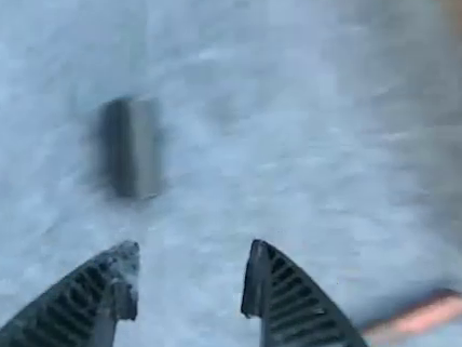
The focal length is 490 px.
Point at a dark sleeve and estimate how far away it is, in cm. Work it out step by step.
Position in the image: (133, 146)
Edge pixels: (126, 97), (132, 199)
Apparent span = sqrt((132 - 126)^2 + (199 - 97)^2) = 102 px
True span: about 3.5 cm
Distance = focal length * true span / apparent span = 490 * 3.5 / 102 = 16.8 cm
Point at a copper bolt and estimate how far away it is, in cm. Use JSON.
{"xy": [419, 316], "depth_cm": 17.0}
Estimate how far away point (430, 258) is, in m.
0.18
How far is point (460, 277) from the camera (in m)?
0.18
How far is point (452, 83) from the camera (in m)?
0.18
